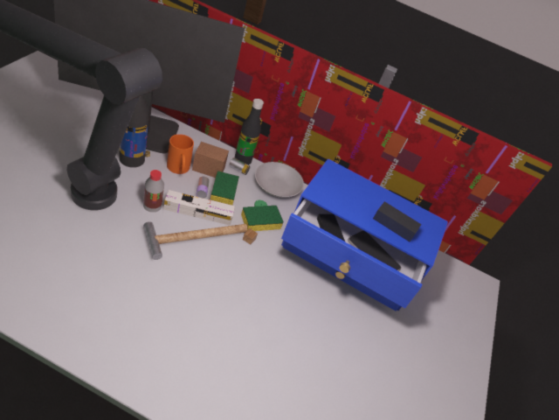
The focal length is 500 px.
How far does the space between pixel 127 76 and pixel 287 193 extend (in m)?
0.713

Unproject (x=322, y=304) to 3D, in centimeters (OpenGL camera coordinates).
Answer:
(11.5, -25.2, -133.1)

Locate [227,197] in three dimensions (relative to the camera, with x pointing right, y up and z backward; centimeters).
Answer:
(-15.2, 3.7, -146.2)

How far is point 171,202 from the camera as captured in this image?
1.398 m

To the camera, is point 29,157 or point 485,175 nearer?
point 29,157

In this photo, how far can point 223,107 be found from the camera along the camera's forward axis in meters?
1.537

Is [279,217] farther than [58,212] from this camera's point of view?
Yes

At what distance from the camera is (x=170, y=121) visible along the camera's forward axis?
1688 millimetres

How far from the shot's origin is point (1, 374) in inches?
68.85

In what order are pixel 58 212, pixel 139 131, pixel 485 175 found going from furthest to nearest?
1. pixel 485 175
2. pixel 139 131
3. pixel 58 212

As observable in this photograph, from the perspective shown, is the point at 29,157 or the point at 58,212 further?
the point at 29,157

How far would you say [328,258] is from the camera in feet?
4.176

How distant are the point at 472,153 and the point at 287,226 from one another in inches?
32.88

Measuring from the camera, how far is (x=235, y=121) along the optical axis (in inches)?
81.50

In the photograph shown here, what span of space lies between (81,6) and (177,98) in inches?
13.91

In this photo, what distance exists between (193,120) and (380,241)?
1.109 metres

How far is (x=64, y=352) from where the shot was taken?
1.070 meters

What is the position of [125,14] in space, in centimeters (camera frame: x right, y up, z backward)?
(-41.8, 53.0, -135.6)

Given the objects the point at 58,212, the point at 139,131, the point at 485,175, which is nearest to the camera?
the point at 58,212

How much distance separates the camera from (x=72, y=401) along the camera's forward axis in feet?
5.730

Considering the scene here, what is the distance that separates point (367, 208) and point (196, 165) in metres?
0.551

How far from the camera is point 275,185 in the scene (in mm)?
1608

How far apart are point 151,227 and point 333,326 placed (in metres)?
0.544
